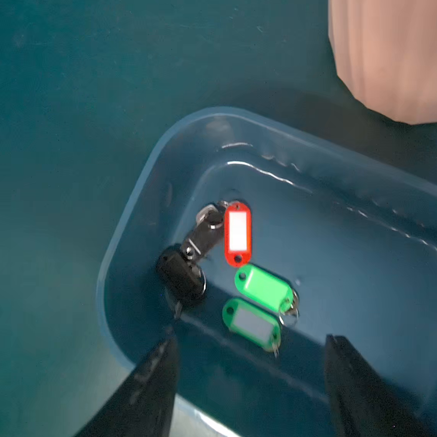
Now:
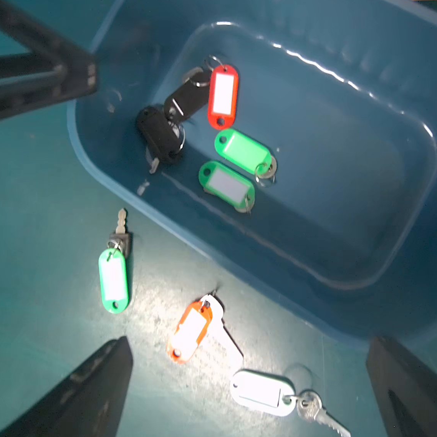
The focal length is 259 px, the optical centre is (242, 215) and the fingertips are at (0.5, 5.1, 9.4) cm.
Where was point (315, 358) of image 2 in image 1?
out of view
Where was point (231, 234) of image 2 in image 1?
[261, 379]
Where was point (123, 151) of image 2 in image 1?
[144, 302]
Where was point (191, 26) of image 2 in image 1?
[203, 166]
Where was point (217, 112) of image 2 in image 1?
[233, 250]
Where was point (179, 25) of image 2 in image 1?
[191, 165]
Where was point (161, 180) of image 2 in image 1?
[185, 326]
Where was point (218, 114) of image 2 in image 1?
[235, 251]
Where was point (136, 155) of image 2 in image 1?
[158, 302]
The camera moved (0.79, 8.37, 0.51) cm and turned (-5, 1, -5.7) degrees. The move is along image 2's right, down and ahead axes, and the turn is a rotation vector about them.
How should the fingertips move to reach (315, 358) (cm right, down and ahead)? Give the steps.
In image 1: out of view, so can't triangulate
Depth by eye ≈ 19.4 cm
Right of the camera ≈ 5.5 cm
Down from the camera ≈ 10.1 cm
Offset = (right, down, depth) - fingertips = (5.5, 10.1, 19.4) - (0.5, 5.1, 9.4) = (5.0, 5.0, 10.0) cm
Between the fingers? no
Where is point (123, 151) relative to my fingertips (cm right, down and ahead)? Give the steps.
In image 1: (144, 302)
Lens distortion: small, but non-square pixels can throw off triangulation
Depth by eye ≈ 19.1 cm
Right of the camera ≈ -8.8 cm
Down from the camera ≈ -4.4 cm
Offset = (right, down, depth) - fingertips = (-8.8, -4.4, 19.1) - (0.5, 5.1, 9.4) = (-9.3, -9.5, 9.7) cm
Between the fingers? no
